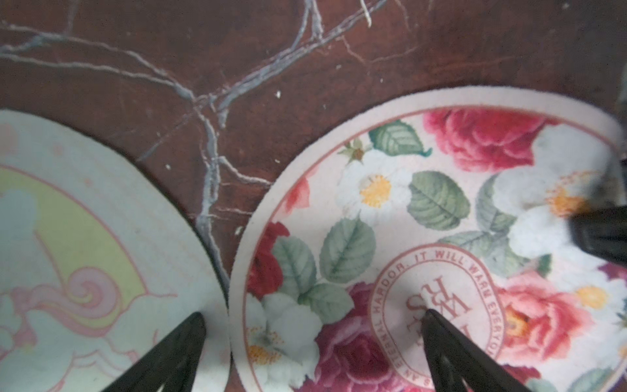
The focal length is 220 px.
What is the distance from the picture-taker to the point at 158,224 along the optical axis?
89 millimetres

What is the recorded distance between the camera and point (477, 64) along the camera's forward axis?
3.22 inches

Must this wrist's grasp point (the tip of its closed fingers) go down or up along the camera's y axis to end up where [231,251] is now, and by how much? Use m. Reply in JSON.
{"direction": "up", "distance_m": 0.028}

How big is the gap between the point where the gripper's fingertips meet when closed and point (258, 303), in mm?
25

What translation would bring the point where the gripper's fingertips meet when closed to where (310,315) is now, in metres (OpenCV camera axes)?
(-0.001, -0.001, 0.001)

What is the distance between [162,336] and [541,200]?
0.555 ft

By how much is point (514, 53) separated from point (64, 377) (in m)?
0.23

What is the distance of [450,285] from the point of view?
0.09 metres

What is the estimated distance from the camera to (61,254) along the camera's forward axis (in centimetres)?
9.1

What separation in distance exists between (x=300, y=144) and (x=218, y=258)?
2.24 inches

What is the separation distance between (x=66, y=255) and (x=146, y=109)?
0.07 meters

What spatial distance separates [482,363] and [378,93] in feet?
0.29

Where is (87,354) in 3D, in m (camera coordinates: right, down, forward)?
(-0.101, 0.067, 0.098)

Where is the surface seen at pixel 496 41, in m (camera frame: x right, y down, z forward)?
(0.068, -0.053, 0.081)

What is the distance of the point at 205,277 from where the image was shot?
0.305 ft

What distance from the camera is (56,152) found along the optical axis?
0.276ft

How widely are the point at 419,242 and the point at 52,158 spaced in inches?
5.84

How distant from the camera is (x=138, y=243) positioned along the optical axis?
9.0 centimetres

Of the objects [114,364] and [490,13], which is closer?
[490,13]

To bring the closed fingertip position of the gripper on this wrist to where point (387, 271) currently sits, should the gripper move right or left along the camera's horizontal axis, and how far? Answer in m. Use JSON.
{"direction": "right", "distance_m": 0.031}

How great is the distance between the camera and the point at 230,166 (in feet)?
0.29

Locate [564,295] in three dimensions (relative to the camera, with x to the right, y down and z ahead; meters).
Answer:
(0.109, 0.041, 0.095)

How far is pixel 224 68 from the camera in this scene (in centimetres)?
8.2
